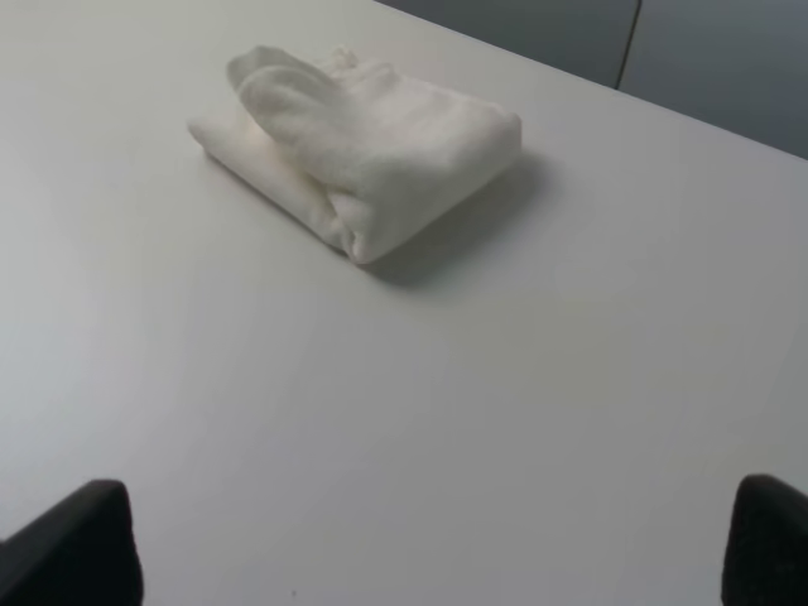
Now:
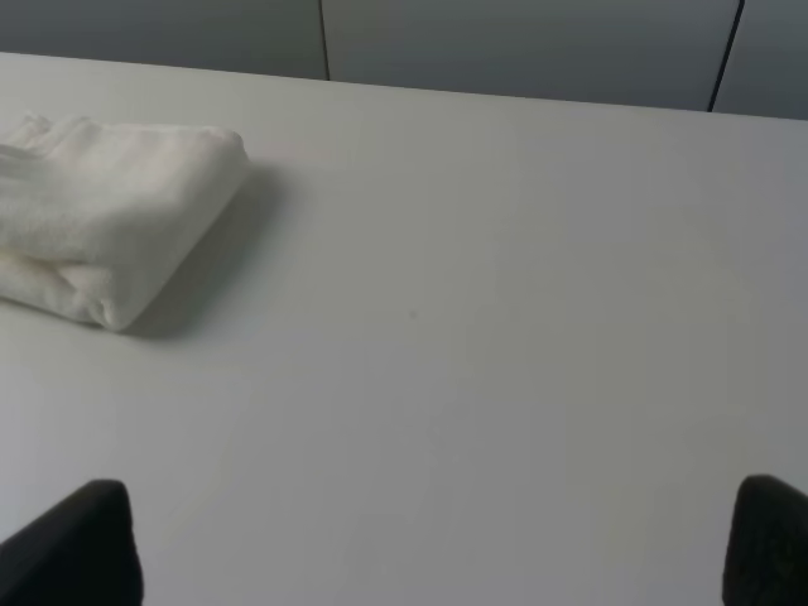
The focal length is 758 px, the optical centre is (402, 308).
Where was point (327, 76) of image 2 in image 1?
[616, 85]
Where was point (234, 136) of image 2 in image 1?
[515, 120]
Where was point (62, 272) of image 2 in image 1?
[331, 196]
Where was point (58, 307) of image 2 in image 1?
[318, 227]
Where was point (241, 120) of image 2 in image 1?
[525, 106]
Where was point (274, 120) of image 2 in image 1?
[557, 114]
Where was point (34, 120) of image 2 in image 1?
[345, 55]
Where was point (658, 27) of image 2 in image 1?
out of view
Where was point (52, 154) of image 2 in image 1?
[352, 90]
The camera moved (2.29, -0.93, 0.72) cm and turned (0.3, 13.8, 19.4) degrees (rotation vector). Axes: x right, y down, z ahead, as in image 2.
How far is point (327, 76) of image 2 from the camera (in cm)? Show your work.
Same point in image 1: (616, 85)
Lens distortion: small
With the camera's turn undone = (616, 85) rotated by (-0.3, -13.8, -19.4) degrees = (349, 68)
Parallax in x = 349 - 327 = 22 px
Pixels from centre = 349 - 402 = -53 px
Depth = (focal length * move right - pixels from centre * move ahead) / parallax = (758 * 2.29 - (-53) * 0.72) / 22 = (1735.82 - (-38.16)) / 22 = 1773.98 / 22 = 80.6 cm
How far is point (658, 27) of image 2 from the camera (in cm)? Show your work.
Same point in image 1: out of view, so can't triangulate
Depth by eye ≈ 69.0 cm
